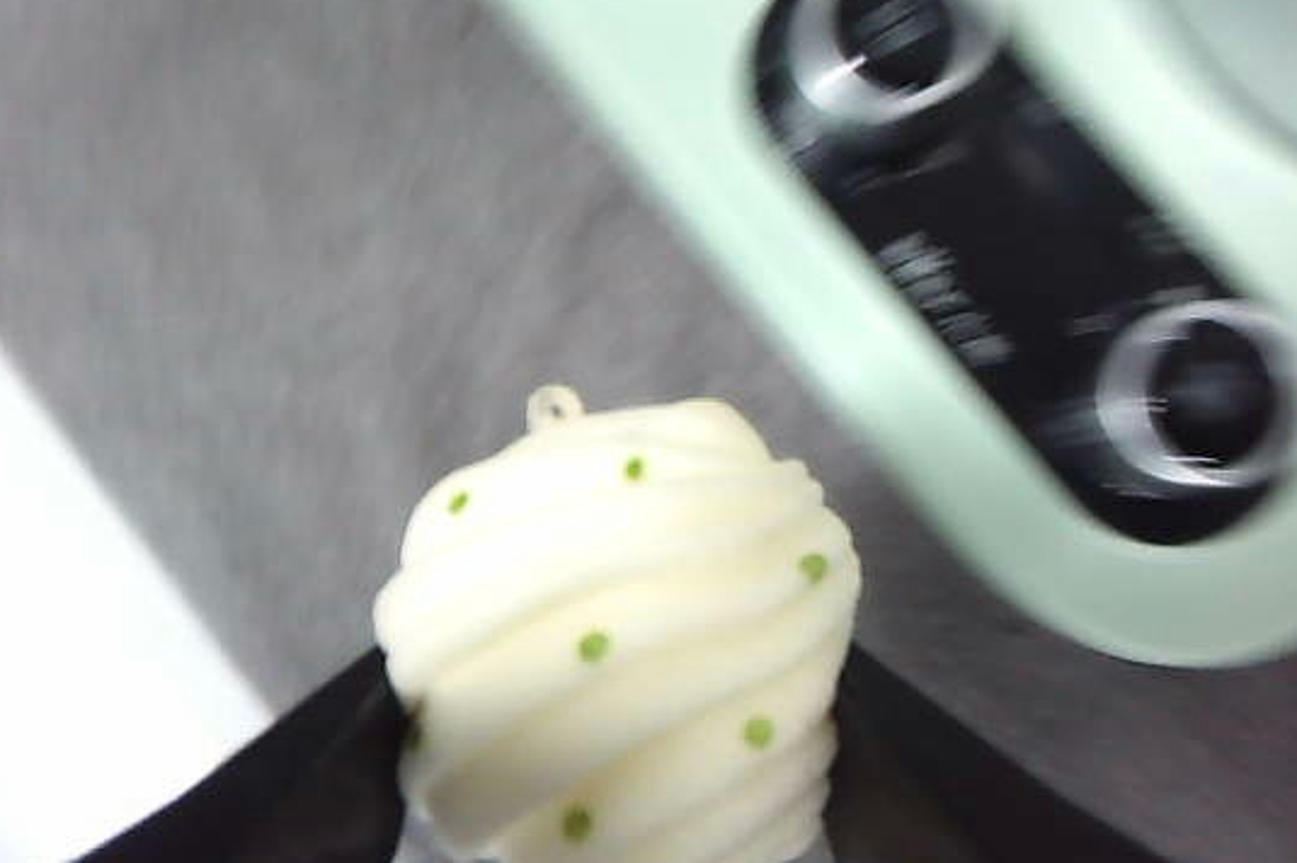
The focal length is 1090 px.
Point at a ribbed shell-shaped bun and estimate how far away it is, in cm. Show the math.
Pixel: (614, 616)
Edge pixels: (376, 624), (833, 697)
Size in the image = √((833 - 376)² + (697 - 624)²) = 463 px
True size ≈ 4.7 cm
Distance = focal length · true size / size in the image = 1090 · 4.7 / 463 = 11.1 cm
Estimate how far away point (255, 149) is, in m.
0.277
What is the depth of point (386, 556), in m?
0.264
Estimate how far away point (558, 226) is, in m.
0.270
